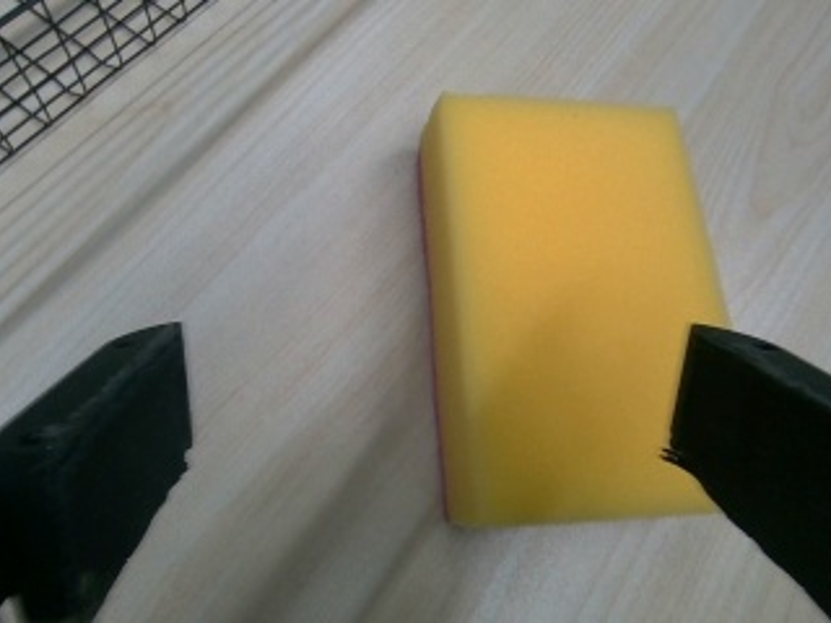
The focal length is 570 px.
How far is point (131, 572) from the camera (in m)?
0.131
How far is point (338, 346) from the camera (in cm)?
15.5
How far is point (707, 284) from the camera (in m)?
0.144
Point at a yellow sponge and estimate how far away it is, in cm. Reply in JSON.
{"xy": [570, 260], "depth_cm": 13.9}
